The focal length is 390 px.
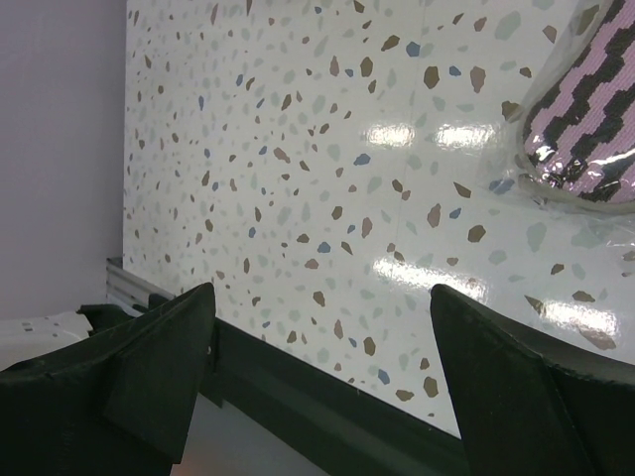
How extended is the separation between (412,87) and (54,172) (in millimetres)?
658

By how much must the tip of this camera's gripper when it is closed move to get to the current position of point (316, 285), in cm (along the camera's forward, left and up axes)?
(28.5, 0.9, -2.8)

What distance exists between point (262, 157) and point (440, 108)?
0.750ft

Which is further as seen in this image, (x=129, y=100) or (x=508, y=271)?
(x=129, y=100)

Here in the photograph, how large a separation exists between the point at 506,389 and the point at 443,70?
1.003 feet

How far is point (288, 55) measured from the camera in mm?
439

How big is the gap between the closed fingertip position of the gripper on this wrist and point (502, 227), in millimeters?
211

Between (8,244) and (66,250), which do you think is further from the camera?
(66,250)

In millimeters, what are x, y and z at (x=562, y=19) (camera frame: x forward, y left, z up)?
(270, -166, 158)

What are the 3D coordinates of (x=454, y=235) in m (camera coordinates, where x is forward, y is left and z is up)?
(0.330, -0.109, 0.007)

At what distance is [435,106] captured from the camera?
33.4 cm

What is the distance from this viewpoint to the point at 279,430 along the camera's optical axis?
0.48m

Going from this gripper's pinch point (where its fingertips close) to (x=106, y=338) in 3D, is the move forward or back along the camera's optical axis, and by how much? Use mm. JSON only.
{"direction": "back", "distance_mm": 59}

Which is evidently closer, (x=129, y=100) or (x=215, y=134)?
(x=215, y=134)

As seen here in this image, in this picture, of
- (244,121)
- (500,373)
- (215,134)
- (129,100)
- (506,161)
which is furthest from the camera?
(129,100)

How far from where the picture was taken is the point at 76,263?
2.453 ft

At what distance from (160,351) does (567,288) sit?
28.1 centimetres

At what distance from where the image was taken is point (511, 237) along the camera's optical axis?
0.987ft

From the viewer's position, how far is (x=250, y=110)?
0.49 metres

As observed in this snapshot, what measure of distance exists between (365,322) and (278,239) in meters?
0.15

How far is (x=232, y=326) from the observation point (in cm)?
53.7

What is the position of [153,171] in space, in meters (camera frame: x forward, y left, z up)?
(0.658, 0.292, 0.124)

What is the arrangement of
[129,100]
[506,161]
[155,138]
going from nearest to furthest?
[506,161] → [155,138] → [129,100]

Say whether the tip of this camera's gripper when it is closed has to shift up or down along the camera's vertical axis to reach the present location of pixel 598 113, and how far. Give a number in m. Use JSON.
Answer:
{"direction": "up", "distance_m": 0.090}

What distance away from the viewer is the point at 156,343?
9.7 centimetres

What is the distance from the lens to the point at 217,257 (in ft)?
1.81

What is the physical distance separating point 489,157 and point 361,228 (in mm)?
136
